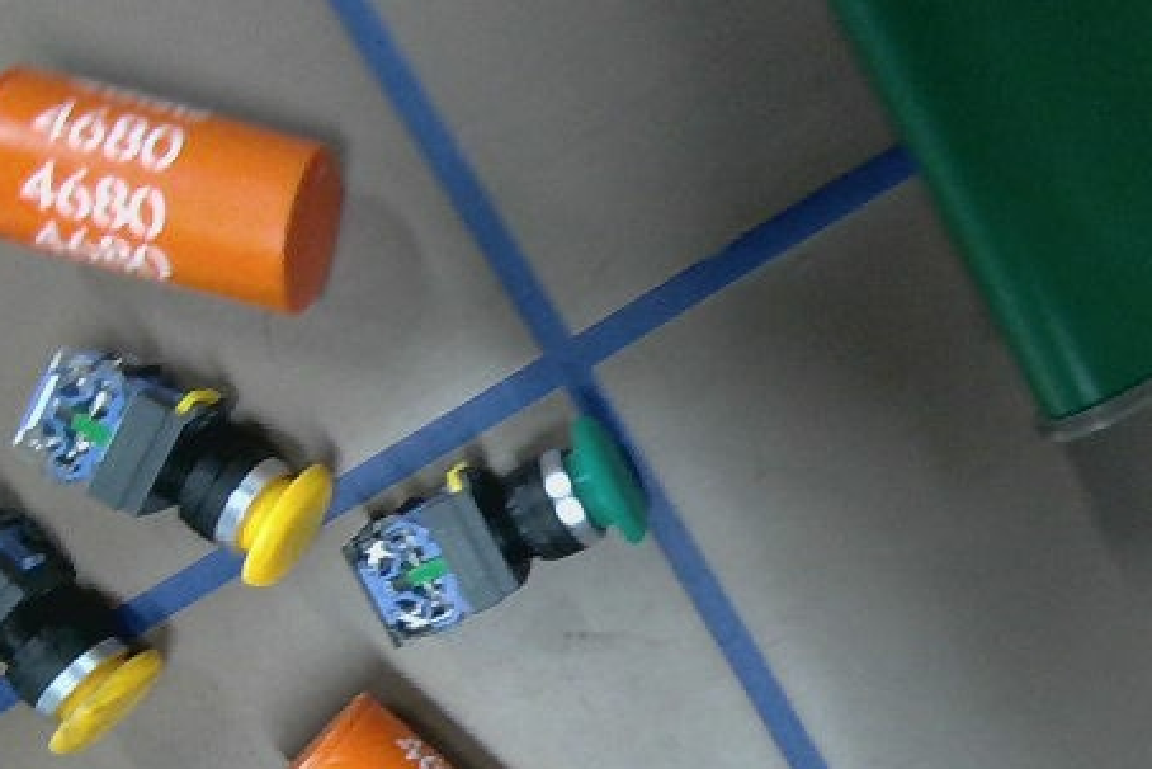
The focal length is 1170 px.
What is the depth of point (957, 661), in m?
0.36
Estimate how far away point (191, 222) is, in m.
0.29
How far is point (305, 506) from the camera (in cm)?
31.9
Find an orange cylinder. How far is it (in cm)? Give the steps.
Pixel: (87, 171)
Opposite edges: (128, 273), (174, 102)
Span in pixels = sqrt((174 - 128)^2 + (273 - 102)^2) = 177 px
True span: about 4.4 cm
Depth = focal length * true span / span in pixels = 1170 * 4.4 / 177 = 29.1 cm
